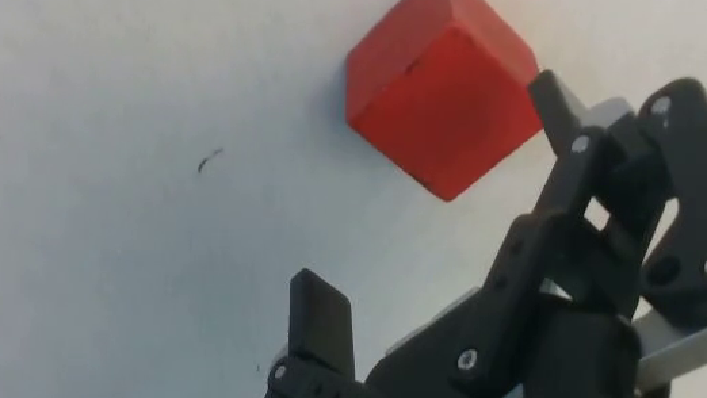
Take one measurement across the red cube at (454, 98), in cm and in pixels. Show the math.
Real size ≈ 6.8 cm
Endpoints: (379, 23), (509, 153)
Size in the image = √((509 - 379)² + (153 - 23)²) = 184 px
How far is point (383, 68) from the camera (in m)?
0.275
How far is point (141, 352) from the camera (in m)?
0.424
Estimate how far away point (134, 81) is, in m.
0.323
